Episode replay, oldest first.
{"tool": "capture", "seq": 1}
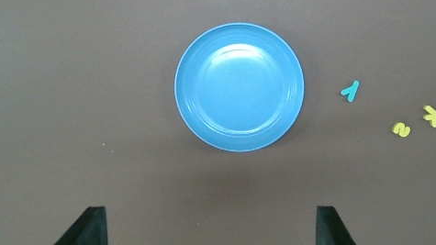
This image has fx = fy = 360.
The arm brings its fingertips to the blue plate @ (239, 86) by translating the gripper 17mm right, 17mm up and 398mm forward.
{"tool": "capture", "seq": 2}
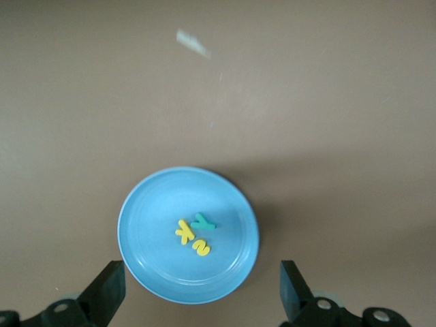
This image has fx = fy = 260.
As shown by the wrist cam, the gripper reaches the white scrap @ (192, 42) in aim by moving up.
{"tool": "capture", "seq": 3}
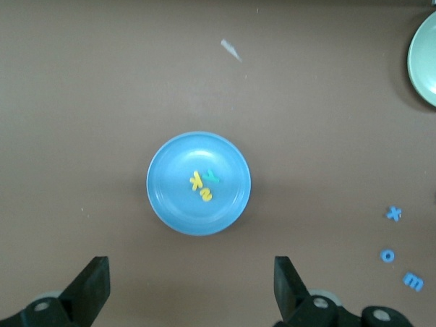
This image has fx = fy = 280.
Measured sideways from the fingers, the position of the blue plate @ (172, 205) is 65mm left.
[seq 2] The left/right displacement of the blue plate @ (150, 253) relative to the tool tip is 93mm left.
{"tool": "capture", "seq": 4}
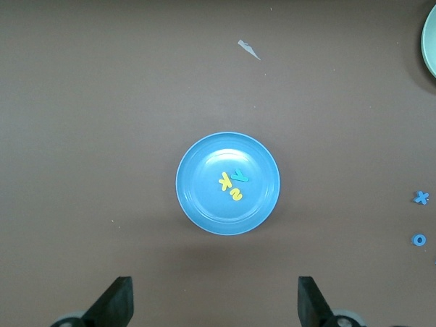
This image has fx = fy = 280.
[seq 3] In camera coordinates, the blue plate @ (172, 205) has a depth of 550mm.
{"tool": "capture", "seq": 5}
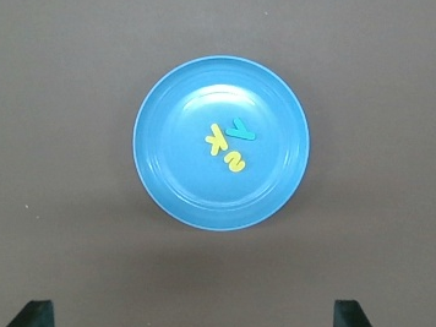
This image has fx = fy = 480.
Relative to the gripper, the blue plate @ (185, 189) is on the left.
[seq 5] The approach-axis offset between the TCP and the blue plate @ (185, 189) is 385mm.
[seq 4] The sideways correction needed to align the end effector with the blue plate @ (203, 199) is 51mm left.
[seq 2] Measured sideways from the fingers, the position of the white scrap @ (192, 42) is 27mm left.
